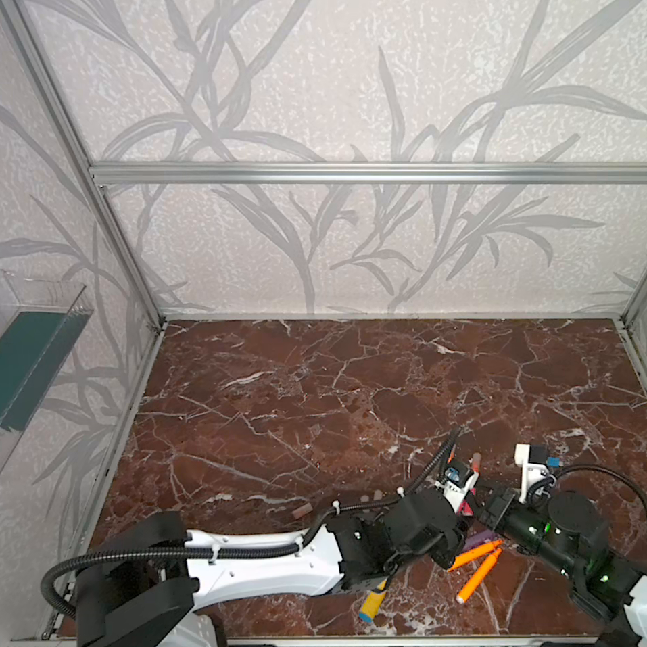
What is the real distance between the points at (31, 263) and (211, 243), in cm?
36.4
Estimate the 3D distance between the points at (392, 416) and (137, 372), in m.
0.63
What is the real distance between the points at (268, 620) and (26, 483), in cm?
46.2
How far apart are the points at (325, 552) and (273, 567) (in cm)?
7.2
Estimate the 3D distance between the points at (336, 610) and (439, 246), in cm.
77.1
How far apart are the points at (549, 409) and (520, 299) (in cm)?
31.5
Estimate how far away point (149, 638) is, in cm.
43.7
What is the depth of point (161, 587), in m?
0.42
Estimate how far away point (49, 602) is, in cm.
45.2
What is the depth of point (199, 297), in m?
1.24
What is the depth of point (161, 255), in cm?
113.4
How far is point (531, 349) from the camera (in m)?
1.18
